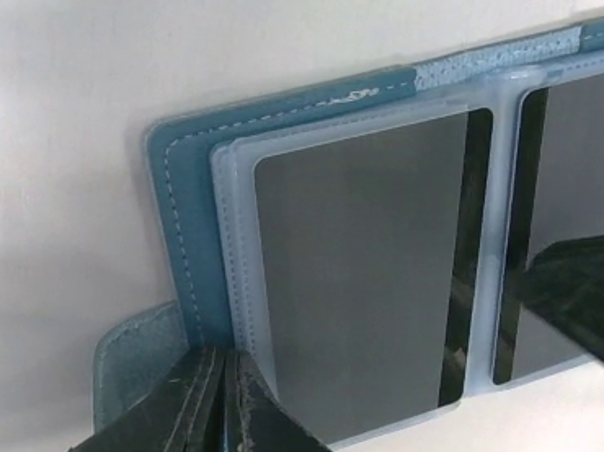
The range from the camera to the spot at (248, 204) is 12.9 centimetres.
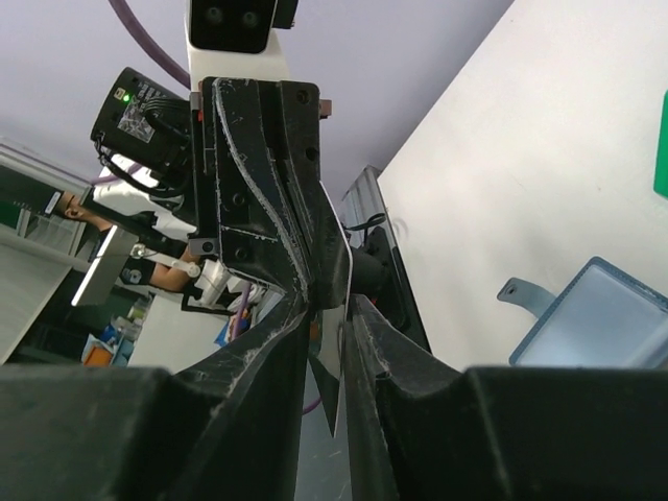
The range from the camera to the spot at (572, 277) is 31.0 centimetres.
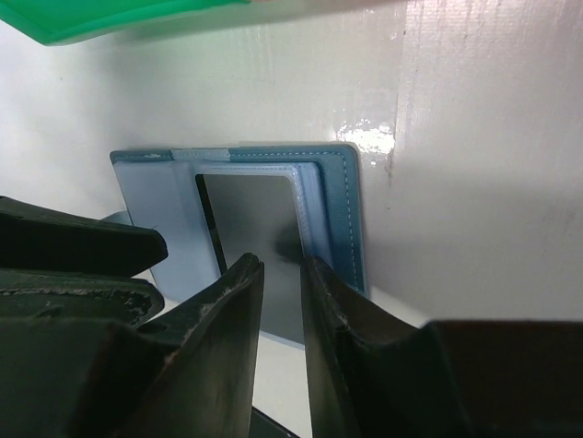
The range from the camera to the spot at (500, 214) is 11.0 centimetres.
